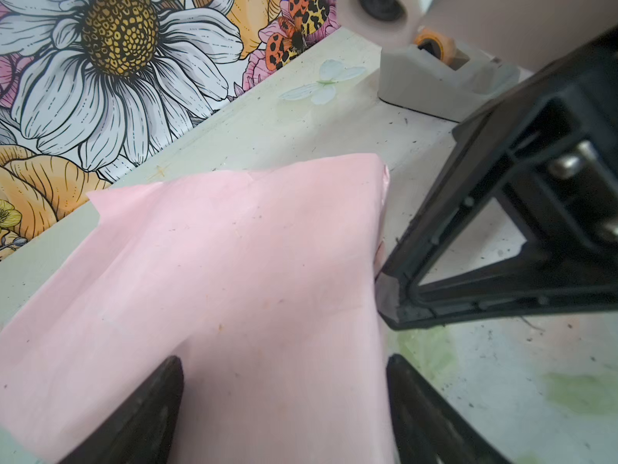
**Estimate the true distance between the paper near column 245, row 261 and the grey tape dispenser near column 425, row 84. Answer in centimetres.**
24

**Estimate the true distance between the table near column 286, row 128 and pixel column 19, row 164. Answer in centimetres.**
35

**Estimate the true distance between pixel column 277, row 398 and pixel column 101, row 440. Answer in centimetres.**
5

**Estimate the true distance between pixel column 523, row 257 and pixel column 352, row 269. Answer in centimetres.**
7

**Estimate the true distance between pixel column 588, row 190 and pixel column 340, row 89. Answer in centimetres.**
31

